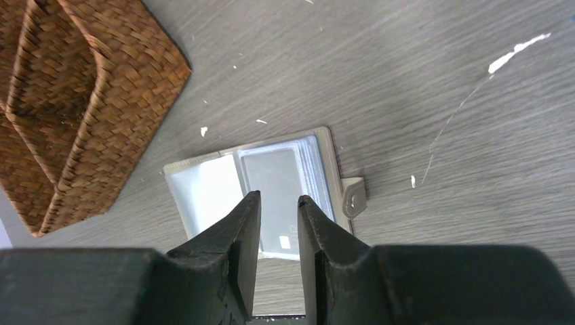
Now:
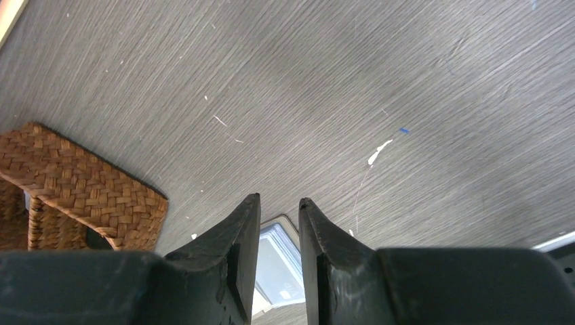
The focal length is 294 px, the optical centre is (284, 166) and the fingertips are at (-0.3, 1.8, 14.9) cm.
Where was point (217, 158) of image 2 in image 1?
[270, 22]
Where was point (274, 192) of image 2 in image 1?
[327, 89]
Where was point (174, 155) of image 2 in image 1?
[220, 8]
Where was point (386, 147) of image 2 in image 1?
[533, 46]
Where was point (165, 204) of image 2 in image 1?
[185, 73]
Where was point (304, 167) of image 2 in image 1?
[384, 58]
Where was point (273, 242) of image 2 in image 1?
[299, 158]
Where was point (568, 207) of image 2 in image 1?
out of view
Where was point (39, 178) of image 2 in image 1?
out of view
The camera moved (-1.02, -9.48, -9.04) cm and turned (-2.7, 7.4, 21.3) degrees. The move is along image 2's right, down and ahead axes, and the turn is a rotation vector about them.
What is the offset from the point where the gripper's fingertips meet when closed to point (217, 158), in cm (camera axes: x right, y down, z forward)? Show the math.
Match in image 1: (270, 22)
Lens distortion: small
With the camera's turn undone = (270, 22) rotated by (2.7, -7.4, -21.3) degrees = (174, 24)
Parallax in y = 24 − 158 = -134 px
Pixels from centre = 24 − 166 = -142 px
Depth = (focal length × move down − pixels from centre × move ahead) ÷ parallax = (294 × (-9.48) − (-142) × (-9.04)) ÷ (-134) = (-2787.12 − 1283.68) ÷ (-134) = -4070.8 ÷ (-134) = 30.4 cm
Right of the camera = (x − centre x) × depth ÷ focal length = (217 − 284) × 30.4 ÷ 294 = -6.9 cm
Down from the camera = (y − centre y) × depth ÷ focal length = (158 − 166) × 30.4 ÷ 294 = -0.8 cm
From the fingertips = (right, down, depth) − fingertips = (-6.9, -0.8, 30.4) − (-0.3, 1.8, 14.9) = (-6.6, -2.6, 15.5) cm
Is that point where the fingertips would close? no
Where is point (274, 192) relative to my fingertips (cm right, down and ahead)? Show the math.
Match in image 1: (327, 89)
Lens distortion: small
With the camera's turn undone = (327, 89) rotated by (2.7, -7.4, -21.3) degrees = (256, 71)
Parallax in y = 71 − 192 = -121 px
Pixels from centre = 71 − 166 = -95 px
Depth = (focal length × move down − pixels from centre × move ahead) ÷ parallax = (294 × (-9.48) − (-95) × (-9.04)) ÷ (-121) = (-2787.12 − 858.8) ÷ (-121) = -3645.92 ÷ (-121) = 30.1 cm
Right of the camera = (x − centre x) × depth ÷ focal length = (274 − 284) × 30.1 ÷ 294 = -1.0 cm
Down from the camera = (y − centre y) × depth ÷ focal length = (192 − 166) × 30.1 ÷ 294 = 2.7 cm
From the fingertips = (right, down, depth) − fingertips = (-1.0, 2.7, 30.1) − (-0.3, 1.8, 14.9) = (-0.7, 0.9, 15.2) cm
Is that point where the fingertips would close? no
